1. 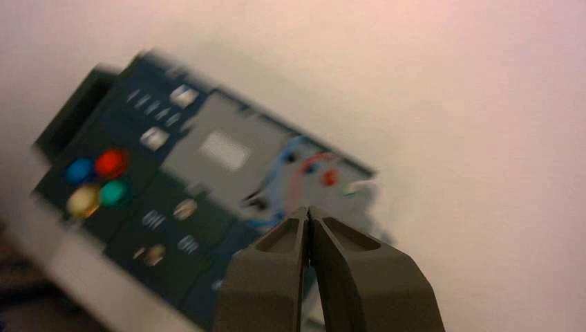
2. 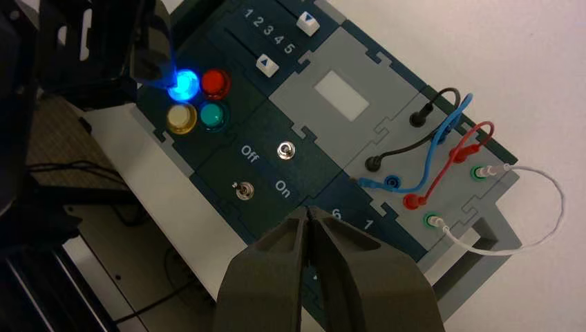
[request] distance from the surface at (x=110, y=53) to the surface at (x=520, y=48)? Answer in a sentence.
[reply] Measured point to point, the surface at (x=110, y=53) and the surface at (x=520, y=48) are 0.41 m apart.
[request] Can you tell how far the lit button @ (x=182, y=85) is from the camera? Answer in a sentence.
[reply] Looking through the camera, the lit button @ (x=182, y=85) is about 0.29 m away.
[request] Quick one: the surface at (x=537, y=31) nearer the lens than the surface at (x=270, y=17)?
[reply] No.
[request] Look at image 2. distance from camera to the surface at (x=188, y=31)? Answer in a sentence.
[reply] The depth of the surface at (x=188, y=31) is 0.32 m.
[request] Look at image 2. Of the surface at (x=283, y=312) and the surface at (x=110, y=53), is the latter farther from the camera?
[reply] Yes.
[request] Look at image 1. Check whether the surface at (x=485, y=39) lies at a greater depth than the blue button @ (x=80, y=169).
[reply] Yes.
